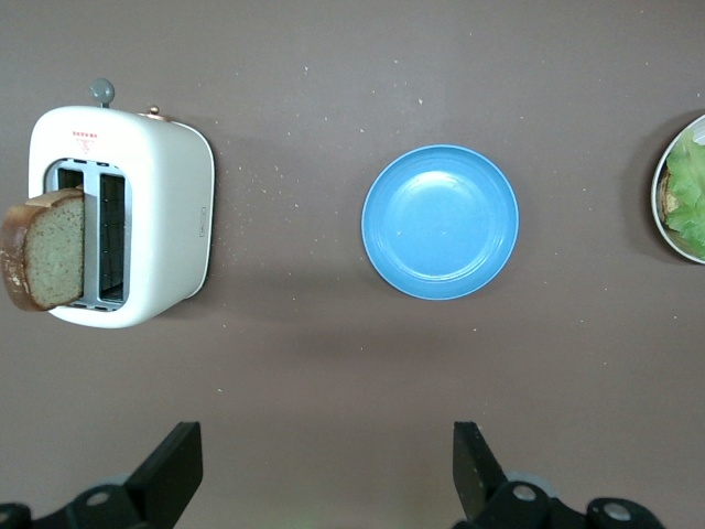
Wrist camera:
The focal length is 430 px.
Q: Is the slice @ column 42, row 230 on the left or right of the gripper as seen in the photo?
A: left
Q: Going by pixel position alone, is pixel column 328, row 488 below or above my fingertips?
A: below
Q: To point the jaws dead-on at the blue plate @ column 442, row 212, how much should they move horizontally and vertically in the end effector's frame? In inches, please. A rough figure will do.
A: right by 5 inches, up by 4 inches
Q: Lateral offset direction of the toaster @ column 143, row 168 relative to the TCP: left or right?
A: left
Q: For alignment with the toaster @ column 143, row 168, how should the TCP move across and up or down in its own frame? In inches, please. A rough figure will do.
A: left by 8 inches, up by 5 inches
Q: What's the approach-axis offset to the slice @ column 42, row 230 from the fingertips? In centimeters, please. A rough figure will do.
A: 21 centimeters
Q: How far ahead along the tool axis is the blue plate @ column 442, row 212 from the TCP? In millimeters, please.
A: 403 millimeters
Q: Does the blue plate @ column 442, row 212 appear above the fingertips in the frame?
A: yes
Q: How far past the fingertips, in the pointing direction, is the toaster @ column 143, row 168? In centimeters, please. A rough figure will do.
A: 26 centimeters
